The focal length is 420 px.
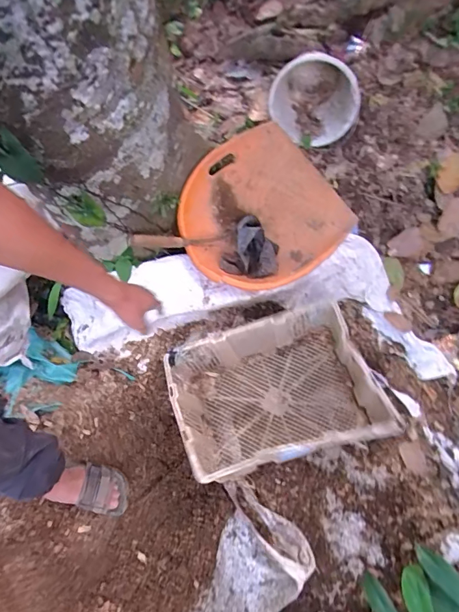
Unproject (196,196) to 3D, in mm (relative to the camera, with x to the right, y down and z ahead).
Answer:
(-99, -322, 1241)

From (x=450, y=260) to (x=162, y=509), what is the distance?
1.048 m

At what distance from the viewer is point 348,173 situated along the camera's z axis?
1.264 metres

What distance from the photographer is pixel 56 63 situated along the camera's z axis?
66.9 cm

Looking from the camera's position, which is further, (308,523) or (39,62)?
(308,523)

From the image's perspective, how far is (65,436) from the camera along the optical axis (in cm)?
124.0

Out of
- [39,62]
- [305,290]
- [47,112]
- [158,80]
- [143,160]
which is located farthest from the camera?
[305,290]

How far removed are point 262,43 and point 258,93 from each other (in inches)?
9.29

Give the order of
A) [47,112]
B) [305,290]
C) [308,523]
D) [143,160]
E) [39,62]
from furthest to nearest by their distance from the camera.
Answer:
1. [305,290]
2. [308,523]
3. [143,160]
4. [47,112]
5. [39,62]

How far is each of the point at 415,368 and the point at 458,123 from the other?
30.48 inches

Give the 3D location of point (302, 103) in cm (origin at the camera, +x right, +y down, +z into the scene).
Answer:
(23.1, -64.0, 133.3)

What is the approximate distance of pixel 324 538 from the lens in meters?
1.053

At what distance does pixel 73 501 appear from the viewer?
1.106m

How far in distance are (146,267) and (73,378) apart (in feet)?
1.313

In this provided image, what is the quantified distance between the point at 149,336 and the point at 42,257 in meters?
0.781

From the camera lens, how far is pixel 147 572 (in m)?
1.045

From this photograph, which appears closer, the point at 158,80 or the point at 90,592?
the point at 158,80

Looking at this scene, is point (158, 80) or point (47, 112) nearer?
point (47, 112)

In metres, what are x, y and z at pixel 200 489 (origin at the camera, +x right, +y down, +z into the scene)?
(-0.076, 0.482, 1.107)

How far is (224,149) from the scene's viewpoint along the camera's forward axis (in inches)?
47.04

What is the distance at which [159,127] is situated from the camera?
95.5cm

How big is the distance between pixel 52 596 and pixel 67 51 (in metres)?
1.196

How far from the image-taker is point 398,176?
4.117ft
